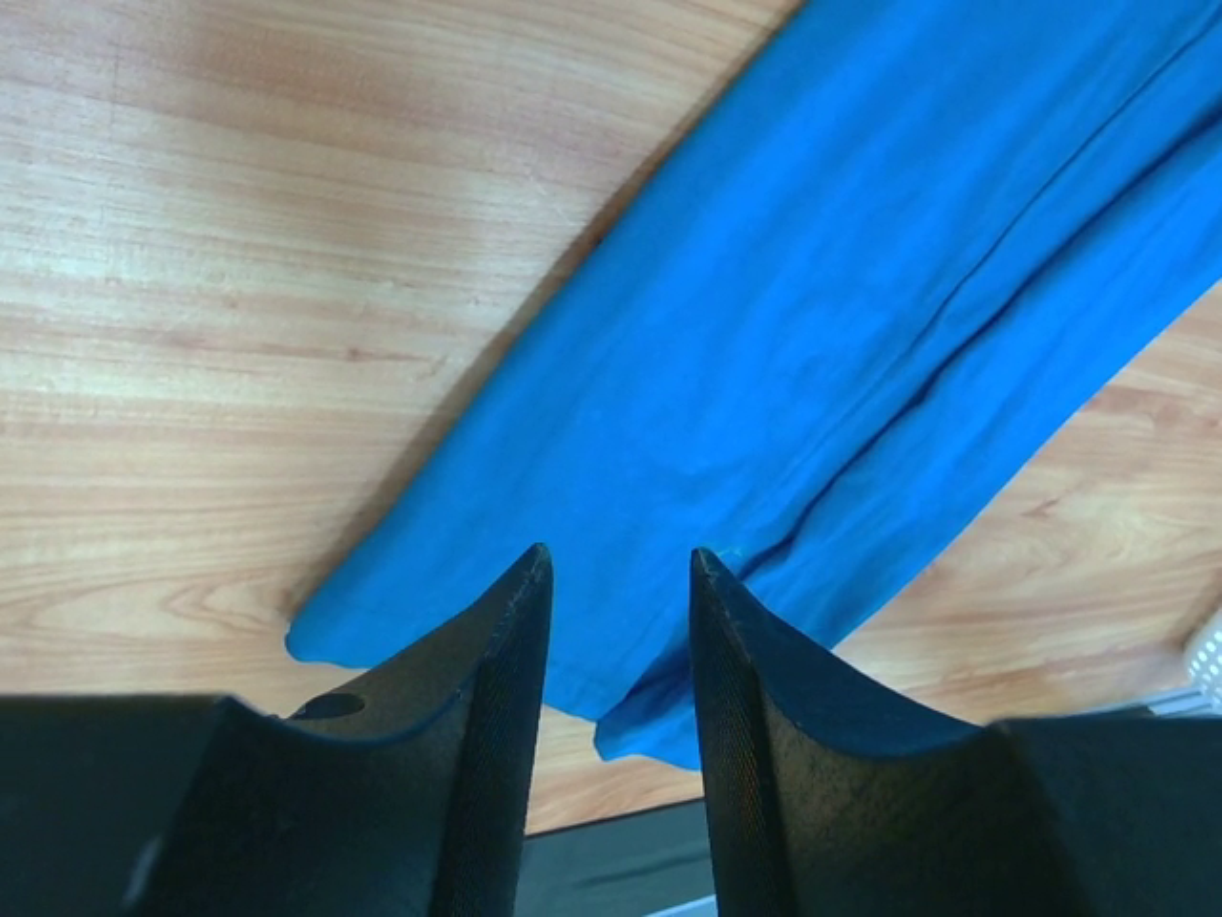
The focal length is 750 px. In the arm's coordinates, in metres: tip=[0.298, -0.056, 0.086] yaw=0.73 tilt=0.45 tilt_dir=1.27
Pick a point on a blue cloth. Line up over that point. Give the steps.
Blue cloth: pixel (944, 209)
Spot straight below the gripper: (517, 391)
Offset right in the picture ≈ 0.137 m
Offset up in the picture ≈ 0.035 m
Picture right, in the arm's axes = (cos(yaw), sin(yaw)) = (cos(0.73), sin(0.73)) = (0.745, 0.667)
Picture up, in the arm's axes = (-sin(yaw), cos(yaw)) = (-0.667, 0.745)
Move = offset right × picture right + offset up × picture up = 0.137 × (0.745, 0.667) + 0.035 × (-0.667, 0.745) = (0.079, 0.117) m
New position = tip + move = (0.298, -0.056) + (0.079, 0.117) = (0.377, 0.061) m
Length of the move = √(0.079² + 0.117²) = 0.141 m
Lined up before moving (within 0.02 m)? 0.141 ≥ 0.02, so no
